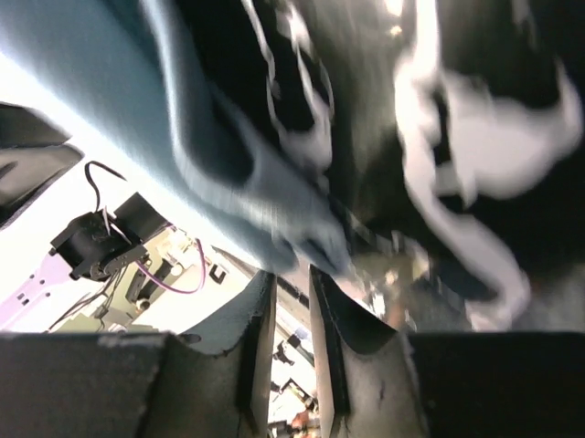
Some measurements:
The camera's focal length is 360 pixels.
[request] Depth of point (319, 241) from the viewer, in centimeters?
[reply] About 11.4 centimeters
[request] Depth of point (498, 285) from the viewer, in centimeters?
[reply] About 7.3 centimeters
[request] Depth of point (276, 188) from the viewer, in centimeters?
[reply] About 9.1 centimeters
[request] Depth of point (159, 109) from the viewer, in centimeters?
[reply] About 7.5 centimeters
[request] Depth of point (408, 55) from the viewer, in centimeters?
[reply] About 4.7 centimeters
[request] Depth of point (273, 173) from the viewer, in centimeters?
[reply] About 9.0 centimeters
